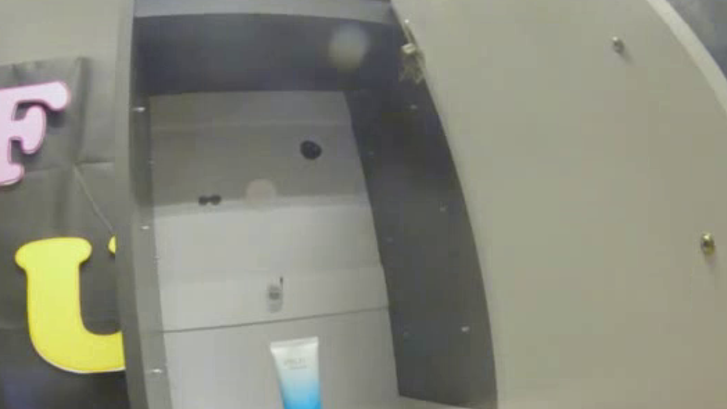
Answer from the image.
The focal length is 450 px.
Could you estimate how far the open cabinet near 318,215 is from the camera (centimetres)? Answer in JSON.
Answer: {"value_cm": 75.4}
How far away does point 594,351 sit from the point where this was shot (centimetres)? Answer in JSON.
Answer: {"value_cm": 31.6}
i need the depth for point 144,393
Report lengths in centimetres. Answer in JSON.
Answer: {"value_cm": 29.2}
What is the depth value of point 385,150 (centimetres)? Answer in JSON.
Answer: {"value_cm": 71.2}
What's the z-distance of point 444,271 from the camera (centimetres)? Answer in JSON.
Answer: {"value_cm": 56.0}
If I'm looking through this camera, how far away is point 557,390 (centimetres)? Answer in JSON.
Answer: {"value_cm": 34.9}
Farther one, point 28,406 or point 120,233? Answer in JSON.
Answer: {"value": "point 28,406"}
